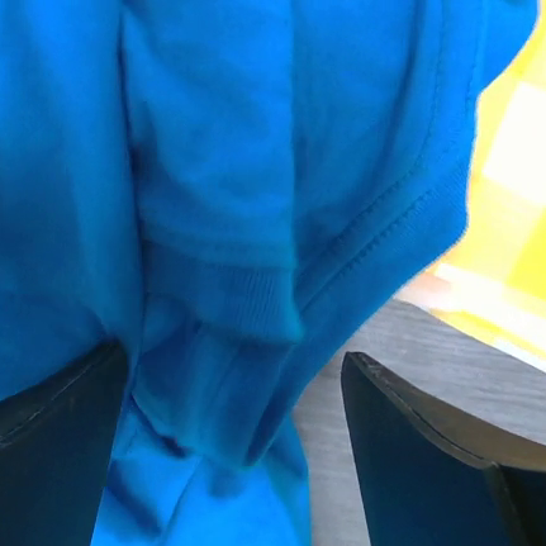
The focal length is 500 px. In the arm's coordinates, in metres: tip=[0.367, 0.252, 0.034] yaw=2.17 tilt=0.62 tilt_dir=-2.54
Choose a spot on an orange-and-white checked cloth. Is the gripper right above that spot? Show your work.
Orange-and-white checked cloth: at (544, 271)
Spot straight below the gripper: (230, 363)
Error right in the image ≈ 0.095 m
Error up in the image ≈ 0.027 m
Image right, in the arm's axes = (cos(yaw), sin(yaw)) = (cos(2.17), sin(2.17)) = (-0.564, 0.826)
Image up, in the arm's axes = (-sin(yaw), cos(yaw)) = (-0.826, -0.564)
Move = error right × image right + error up × image up = 0.095 × (-0.564, 0.826) + 0.027 × (-0.826, -0.564) = (-0.076, 0.063) m
New position = tip + move = (0.367, 0.252) + (-0.076, 0.063) = (0.291, 0.315) m
Length of the move = √((-0.076)² + 0.063²) = 0.099 m
Lined up (within 0.02 m)? 0.099 ≥ 0.02, so no
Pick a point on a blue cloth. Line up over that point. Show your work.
Blue cloth: at (200, 183)
Spot straight below the gripper: (230, 363)
Error right in the image ≈ -0.006 m
Error up in the image ≈ 0.053 m
Image right, in the arm's axes = (cos(yaw), sin(yaw)) = (cos(2.17), sin(2.17)) = (-0.564, 0.826)
Image up, in the arm's axes = (-sin(yaw), cos(yaw)) = (-0.826, -0.564)
Move = error right × image right + error up × image up = -0.006 × (-0.564, 0.826) + 0.053 × (-0.826, -0.564) = (-0.040, -0.035) m
New position = tip + move = (0.367, 0.252) + (-0.040, -0.035) = (0.327, 0.217) m
Length of the move = √((-0.040)² + (-0.035)²) = 0.053 m
Lined up to begin with (within 0.02 m)? 0.053 ≥ 0.02, so no
